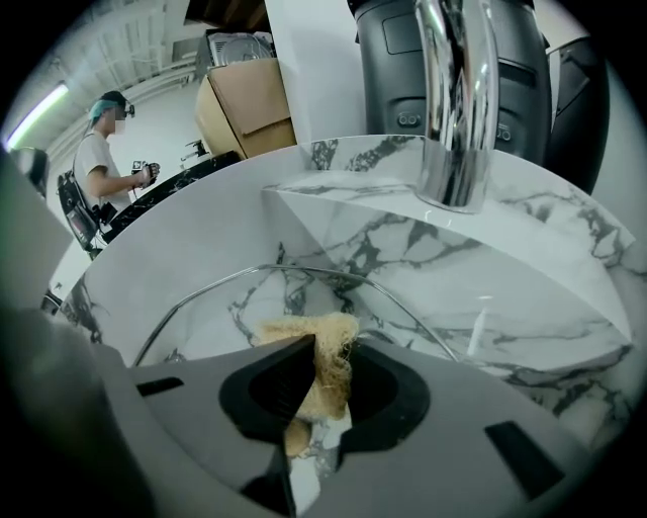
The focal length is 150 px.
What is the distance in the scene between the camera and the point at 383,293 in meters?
0.132

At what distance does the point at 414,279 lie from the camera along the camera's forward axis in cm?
9.8

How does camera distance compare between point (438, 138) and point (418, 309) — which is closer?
point (438, 138)

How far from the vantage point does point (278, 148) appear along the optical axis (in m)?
0.487

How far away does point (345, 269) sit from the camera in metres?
0.156

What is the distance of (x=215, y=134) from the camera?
443 mm

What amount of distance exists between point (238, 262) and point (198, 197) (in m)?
0.098

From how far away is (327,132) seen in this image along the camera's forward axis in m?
0.471

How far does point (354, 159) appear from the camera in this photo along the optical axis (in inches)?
6.06

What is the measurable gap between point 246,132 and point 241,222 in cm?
42.9

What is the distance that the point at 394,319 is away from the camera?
0.475ft

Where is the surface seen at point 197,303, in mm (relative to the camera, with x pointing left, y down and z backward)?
(175, 59, -171)

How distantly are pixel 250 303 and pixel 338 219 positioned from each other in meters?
0.177

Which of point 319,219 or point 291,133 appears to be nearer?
point 319,219

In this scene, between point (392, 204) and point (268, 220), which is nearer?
point (392, 204)

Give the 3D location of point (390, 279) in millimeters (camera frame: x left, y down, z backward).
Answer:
(-53, 16, -117)

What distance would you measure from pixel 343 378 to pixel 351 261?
96mm
